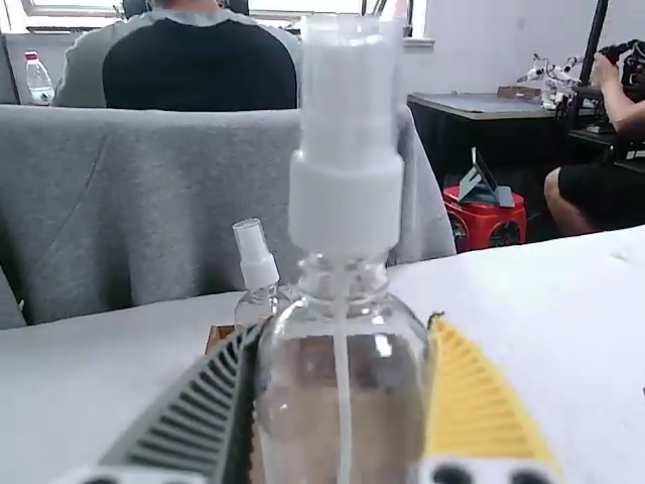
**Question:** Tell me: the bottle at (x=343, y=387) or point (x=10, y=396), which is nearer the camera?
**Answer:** the bottle at (x=343, y=387)

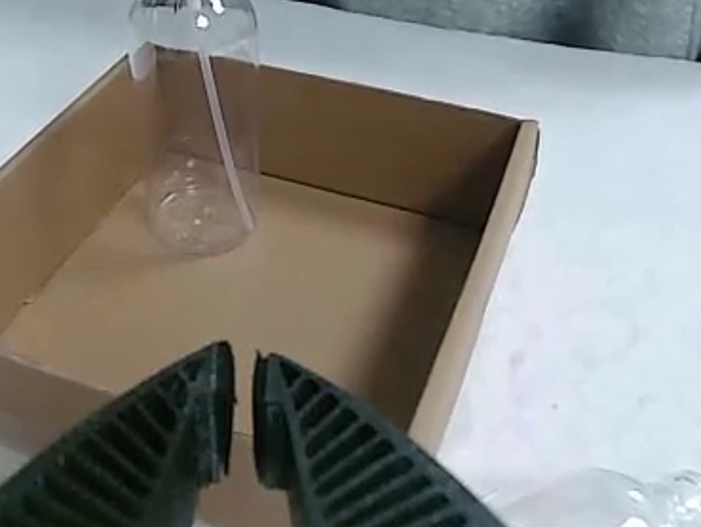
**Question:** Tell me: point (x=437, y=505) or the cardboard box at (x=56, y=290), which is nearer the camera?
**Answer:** point (x=437, y=505)

